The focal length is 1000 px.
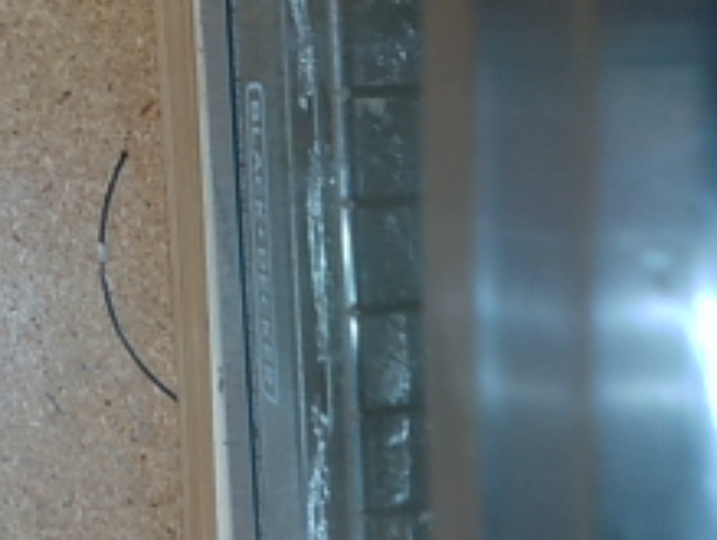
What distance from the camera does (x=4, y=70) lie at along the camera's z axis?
0.269 metres

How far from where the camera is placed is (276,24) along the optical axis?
0.203 metres

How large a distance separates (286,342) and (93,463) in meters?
0.109

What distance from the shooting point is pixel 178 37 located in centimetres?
26.2

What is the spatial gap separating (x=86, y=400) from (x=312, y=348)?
104 millimetres

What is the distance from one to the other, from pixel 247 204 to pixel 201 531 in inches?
4.78

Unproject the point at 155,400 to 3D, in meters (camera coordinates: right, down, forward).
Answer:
(-0.060, 0.039, 0.296)

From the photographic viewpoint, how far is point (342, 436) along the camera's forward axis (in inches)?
8.69

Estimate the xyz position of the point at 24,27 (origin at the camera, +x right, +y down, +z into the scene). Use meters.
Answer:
(-0.089, -0.065, 0.269)

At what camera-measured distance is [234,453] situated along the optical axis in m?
0.225

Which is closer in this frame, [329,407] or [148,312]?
[329,407]

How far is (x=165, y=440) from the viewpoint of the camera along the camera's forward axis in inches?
11.76

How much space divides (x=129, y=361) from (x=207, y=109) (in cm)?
10.6

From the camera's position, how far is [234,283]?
0.215 m

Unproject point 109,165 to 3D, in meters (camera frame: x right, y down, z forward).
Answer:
(-0.070, -0.030, 0.282)

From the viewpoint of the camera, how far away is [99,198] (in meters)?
0.282

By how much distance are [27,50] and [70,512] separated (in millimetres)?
132

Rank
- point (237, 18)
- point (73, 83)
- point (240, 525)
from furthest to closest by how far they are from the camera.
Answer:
point (73, 83) → point (240, 525) → point (237, 18)

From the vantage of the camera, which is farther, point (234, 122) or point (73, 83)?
point (73, 83)

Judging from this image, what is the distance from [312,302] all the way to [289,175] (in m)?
0.028

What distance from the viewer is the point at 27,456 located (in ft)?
0.940

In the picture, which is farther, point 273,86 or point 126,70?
point 126,70

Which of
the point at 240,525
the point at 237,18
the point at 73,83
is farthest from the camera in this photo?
the point at 73,83
